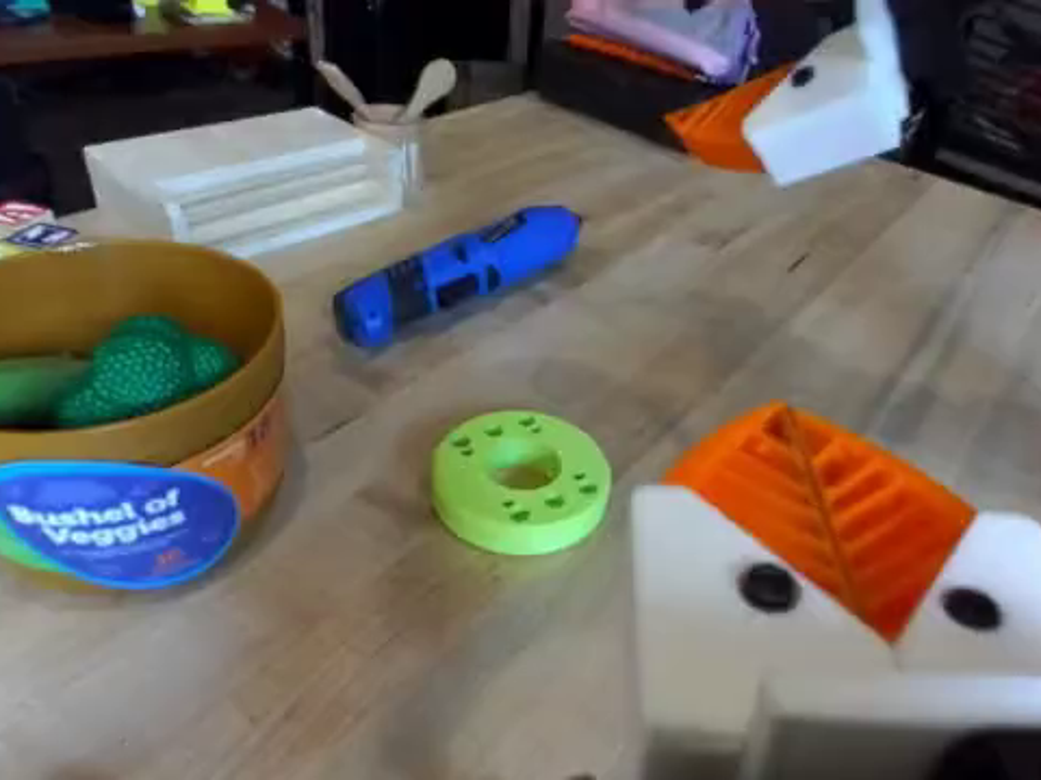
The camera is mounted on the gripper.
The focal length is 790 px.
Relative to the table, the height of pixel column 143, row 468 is 0.08 meters.
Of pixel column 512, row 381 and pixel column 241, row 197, pixel column 512, row 381 is lower.
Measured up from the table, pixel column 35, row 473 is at 0.08 meters.
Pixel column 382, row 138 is 0.05 meters above the table.
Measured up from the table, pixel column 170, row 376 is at 0.10 meters.
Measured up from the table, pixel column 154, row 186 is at 0.05 meters.
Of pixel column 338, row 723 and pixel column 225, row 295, pixel column 225, row 295 is higher.
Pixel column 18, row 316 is 0.07 meters above the table.
